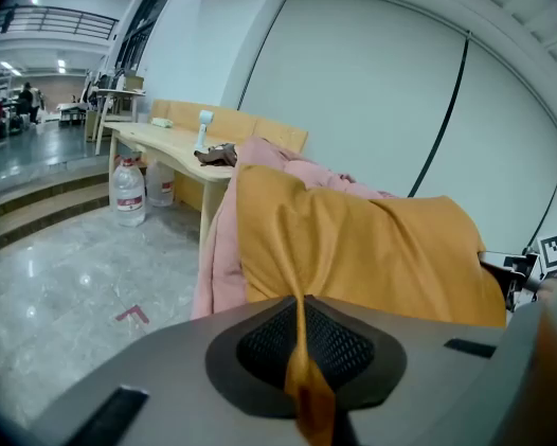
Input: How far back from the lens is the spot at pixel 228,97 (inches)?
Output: Around 48.1 inches
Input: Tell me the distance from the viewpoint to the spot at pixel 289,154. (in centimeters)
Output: Around 42.7 centimeters
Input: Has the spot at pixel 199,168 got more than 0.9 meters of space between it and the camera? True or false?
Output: False
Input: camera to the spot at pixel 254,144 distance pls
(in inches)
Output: Around 14.0 inches
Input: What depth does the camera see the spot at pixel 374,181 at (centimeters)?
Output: Around 109.7 centimeters
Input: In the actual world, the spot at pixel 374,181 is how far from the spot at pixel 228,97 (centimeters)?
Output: Around 148.2 centimeters
